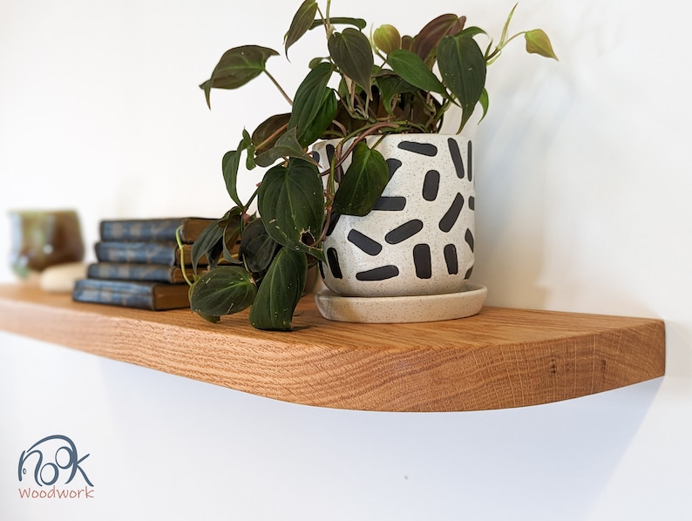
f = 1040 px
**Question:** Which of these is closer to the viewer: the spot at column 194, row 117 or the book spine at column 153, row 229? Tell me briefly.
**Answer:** Should be the book spine at column 153, row 229.

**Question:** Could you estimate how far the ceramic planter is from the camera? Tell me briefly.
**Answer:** It's roughly 83.8 cm from the lens.

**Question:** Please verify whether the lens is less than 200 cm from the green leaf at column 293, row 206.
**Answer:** Yep

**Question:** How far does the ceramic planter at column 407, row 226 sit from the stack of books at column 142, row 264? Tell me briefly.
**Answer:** 34.0 cm

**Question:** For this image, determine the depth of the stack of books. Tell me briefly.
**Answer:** I'd say 105.9 cm.

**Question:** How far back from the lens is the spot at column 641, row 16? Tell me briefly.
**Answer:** The camera is 84.8 cm from the spot at column 641, row 16.

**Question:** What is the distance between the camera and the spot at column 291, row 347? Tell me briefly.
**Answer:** About 76.6 cm.

